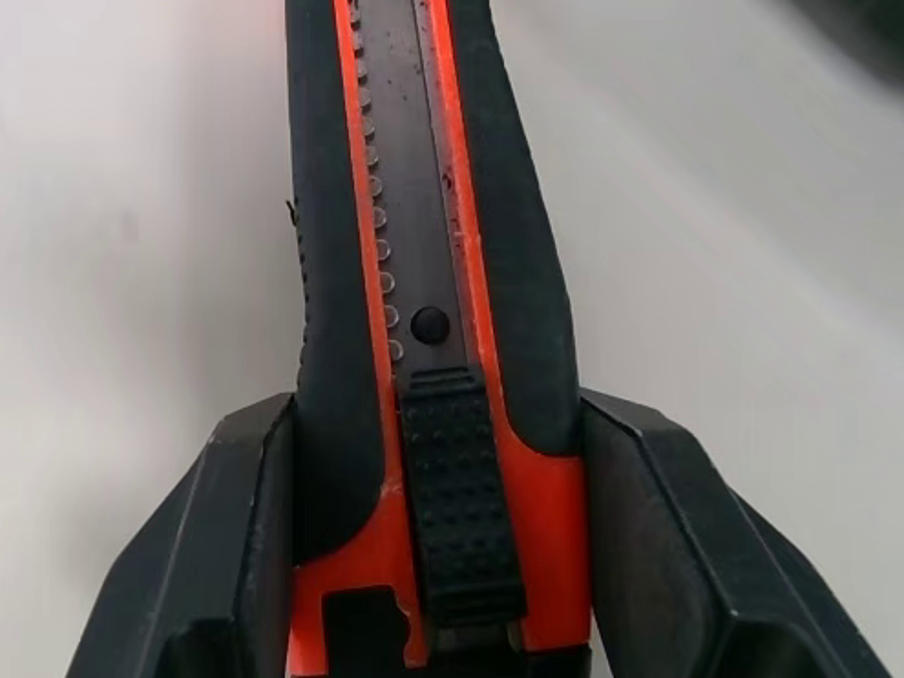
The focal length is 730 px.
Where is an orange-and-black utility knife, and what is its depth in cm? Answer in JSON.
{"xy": [442, 620], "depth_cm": 8.2}
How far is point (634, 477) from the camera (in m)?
0.076
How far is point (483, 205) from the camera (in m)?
0.097
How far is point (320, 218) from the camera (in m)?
0.096
